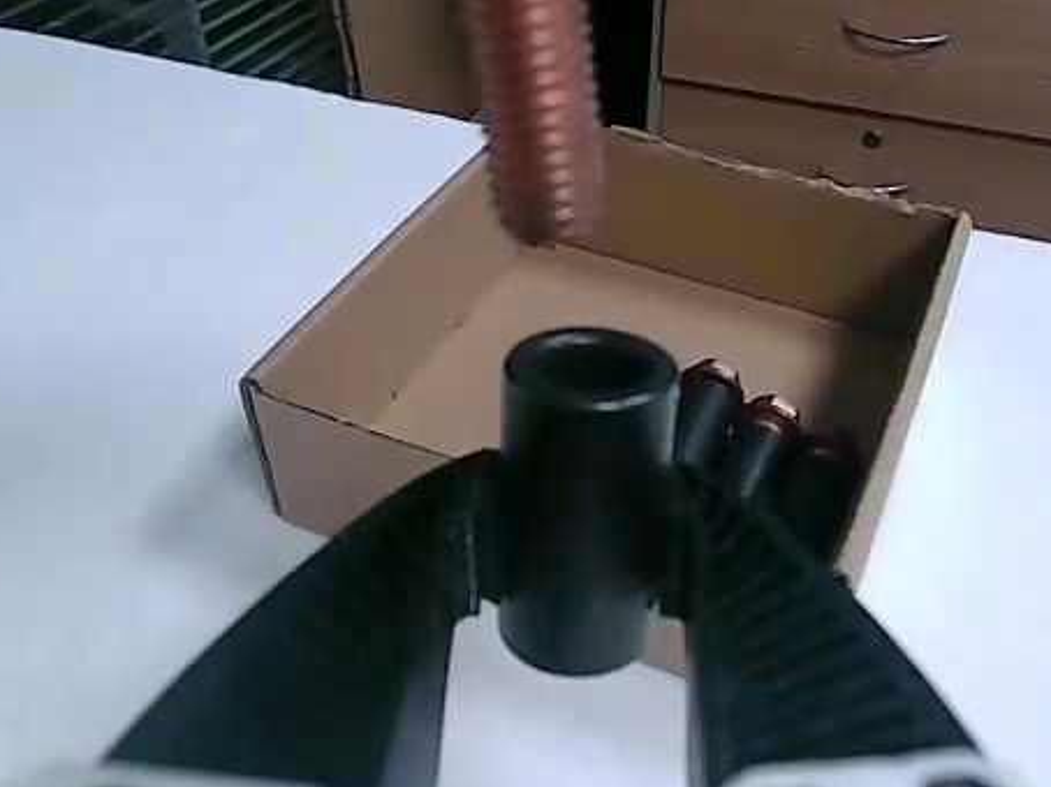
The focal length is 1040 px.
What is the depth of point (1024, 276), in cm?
38.1
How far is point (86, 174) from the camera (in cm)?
41.7
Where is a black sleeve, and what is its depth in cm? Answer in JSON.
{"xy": [589, 459], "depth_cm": 11.9}
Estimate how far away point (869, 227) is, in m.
0.343
